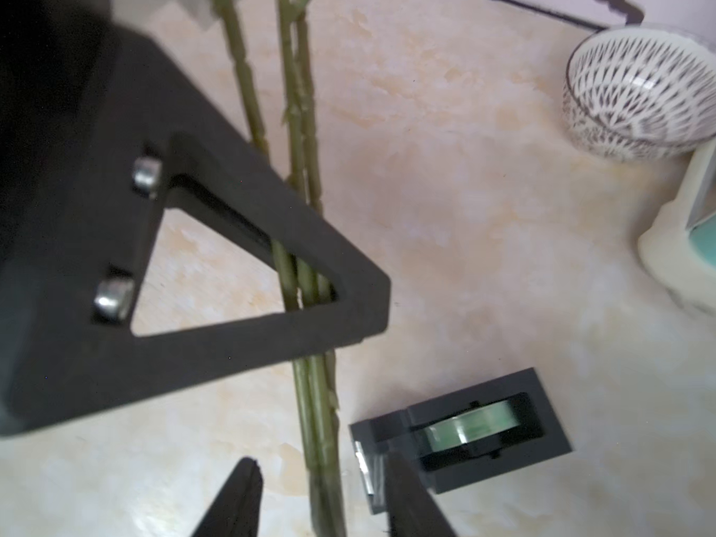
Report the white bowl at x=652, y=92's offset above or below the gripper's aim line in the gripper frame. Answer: up by 83 mm
